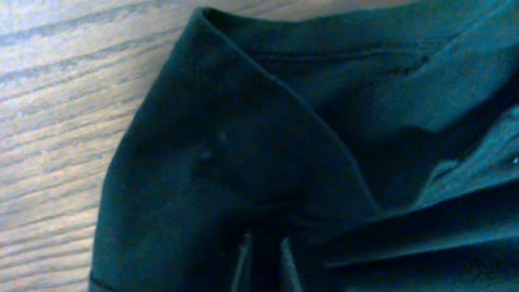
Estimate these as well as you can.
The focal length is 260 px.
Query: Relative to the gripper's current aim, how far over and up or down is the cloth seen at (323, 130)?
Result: Right: 0.024 m, up: 0.033 m
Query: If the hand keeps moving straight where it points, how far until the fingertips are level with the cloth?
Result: Around 0.022 m
